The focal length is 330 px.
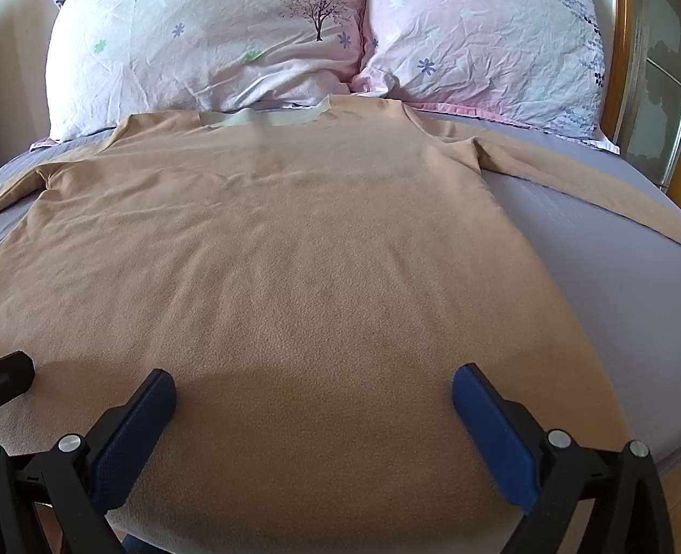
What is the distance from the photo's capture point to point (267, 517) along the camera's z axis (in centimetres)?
8.1

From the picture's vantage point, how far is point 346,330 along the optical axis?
13.8cm

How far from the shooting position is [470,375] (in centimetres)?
10.4

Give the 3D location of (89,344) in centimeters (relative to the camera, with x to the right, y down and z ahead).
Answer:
(-11.5, 3.1, 12.0)

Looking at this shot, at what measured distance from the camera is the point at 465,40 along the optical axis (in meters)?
0.357

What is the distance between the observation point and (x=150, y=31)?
0.308 m

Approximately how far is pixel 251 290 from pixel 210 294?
0.020 meters

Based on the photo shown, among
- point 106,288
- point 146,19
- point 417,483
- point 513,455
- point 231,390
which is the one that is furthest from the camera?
point 146,19

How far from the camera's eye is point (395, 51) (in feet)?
1.272

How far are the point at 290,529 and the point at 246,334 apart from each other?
0.261 feet

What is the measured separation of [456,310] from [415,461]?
0.244 feet

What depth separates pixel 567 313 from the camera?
5.70 inches

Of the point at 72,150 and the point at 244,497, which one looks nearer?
the point at 244,497

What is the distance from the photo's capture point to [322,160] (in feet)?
0.870

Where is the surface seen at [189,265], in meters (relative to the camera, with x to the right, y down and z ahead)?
(-0.079, -0.006, 0.163)

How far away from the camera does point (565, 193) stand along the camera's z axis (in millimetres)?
274

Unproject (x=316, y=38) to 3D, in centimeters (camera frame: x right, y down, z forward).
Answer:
(-2.6, -33.2, 37.7)

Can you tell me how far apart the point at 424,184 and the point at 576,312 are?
0.144 m

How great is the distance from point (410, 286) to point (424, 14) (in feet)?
1.377

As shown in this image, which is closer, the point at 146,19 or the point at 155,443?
the point at 155,443

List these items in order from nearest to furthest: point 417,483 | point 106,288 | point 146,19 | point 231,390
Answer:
point 417,483 → point 231,390 → point 106,288 → point 146,19

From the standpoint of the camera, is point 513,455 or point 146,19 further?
point 146,19

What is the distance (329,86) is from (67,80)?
16.70 inches
